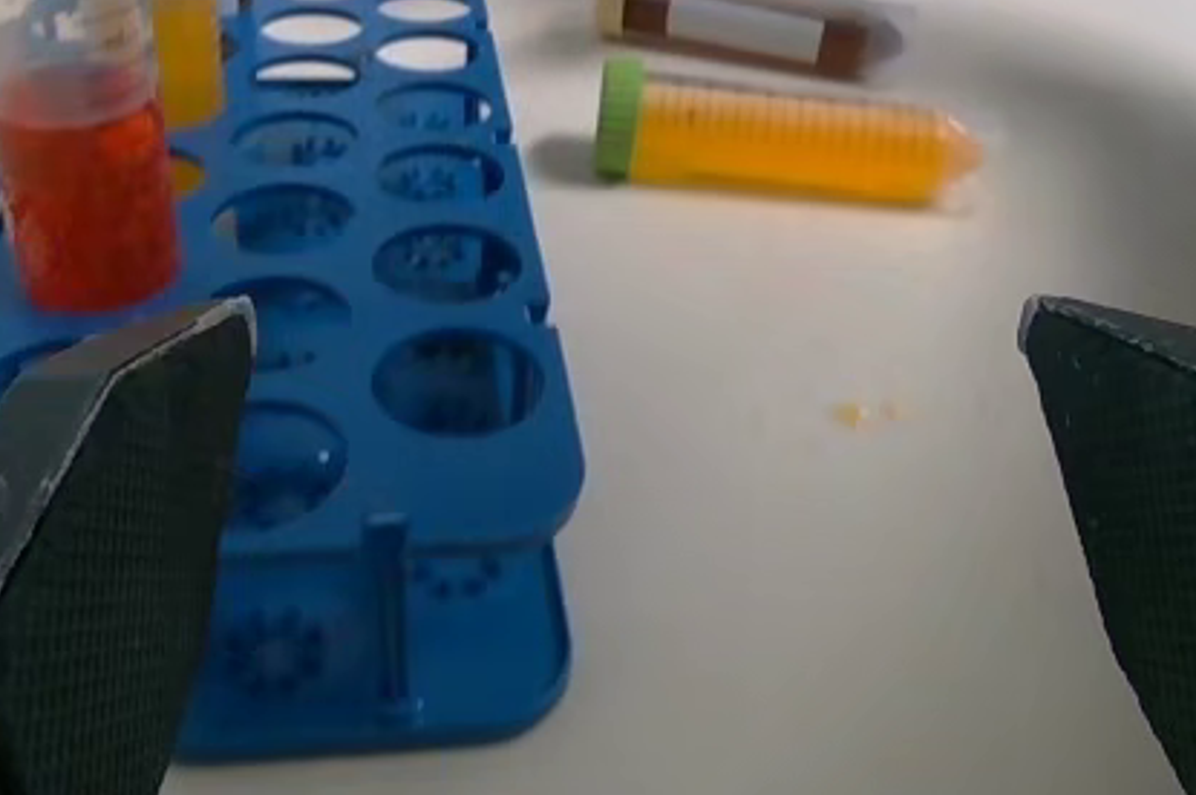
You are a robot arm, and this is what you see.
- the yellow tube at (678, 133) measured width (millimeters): 29
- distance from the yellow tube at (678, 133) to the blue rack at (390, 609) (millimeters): 202
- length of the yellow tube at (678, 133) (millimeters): 108
